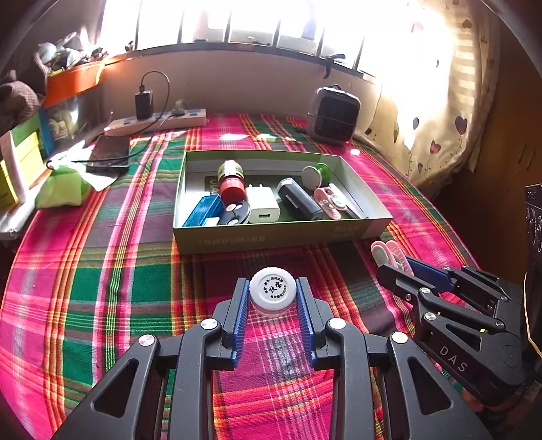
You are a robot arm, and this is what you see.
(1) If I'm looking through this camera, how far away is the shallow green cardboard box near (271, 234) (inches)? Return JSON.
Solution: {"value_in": 7.4}
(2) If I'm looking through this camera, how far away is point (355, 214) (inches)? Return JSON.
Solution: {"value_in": 9.9}
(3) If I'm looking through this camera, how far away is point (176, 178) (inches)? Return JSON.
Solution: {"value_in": 10.3}
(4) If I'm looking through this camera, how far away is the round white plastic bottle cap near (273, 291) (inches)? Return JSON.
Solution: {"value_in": 4.4}
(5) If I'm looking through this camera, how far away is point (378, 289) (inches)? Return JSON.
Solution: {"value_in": 7.5}
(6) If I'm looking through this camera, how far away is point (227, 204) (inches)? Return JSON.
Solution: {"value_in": 8.9}
